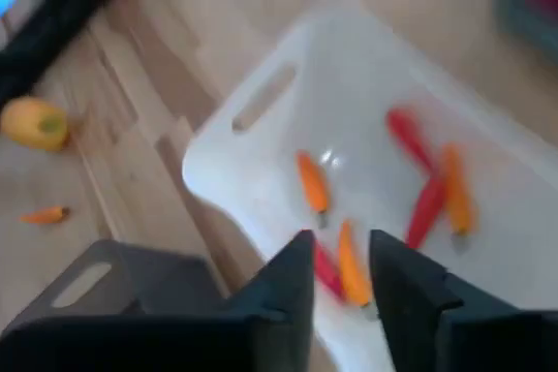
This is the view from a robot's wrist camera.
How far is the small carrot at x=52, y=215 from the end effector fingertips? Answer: I'd put it at 39 cm.
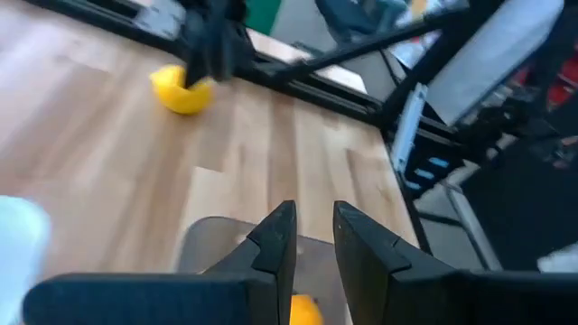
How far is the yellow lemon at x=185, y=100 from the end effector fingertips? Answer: I'd put it at 30 cm.
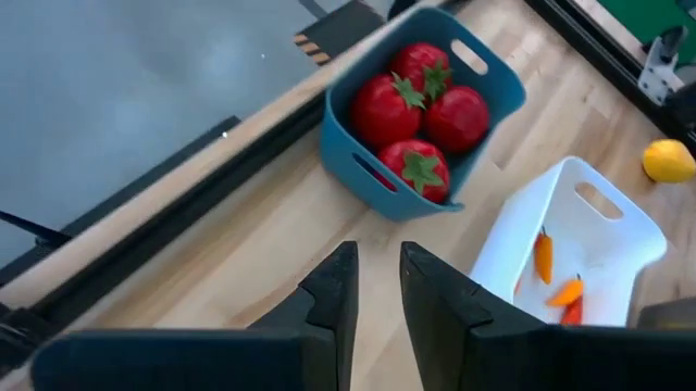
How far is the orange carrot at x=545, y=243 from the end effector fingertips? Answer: I'd put it at 34 cm.
